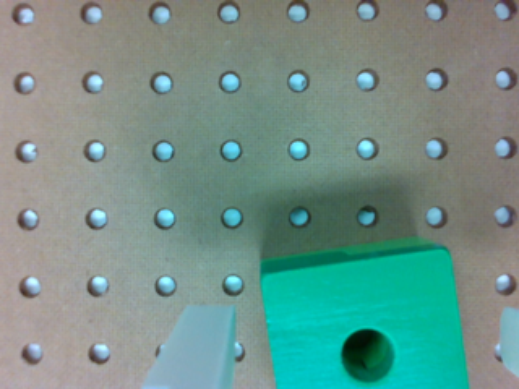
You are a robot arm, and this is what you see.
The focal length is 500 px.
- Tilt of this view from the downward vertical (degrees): 2°
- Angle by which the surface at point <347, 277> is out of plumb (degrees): 83°
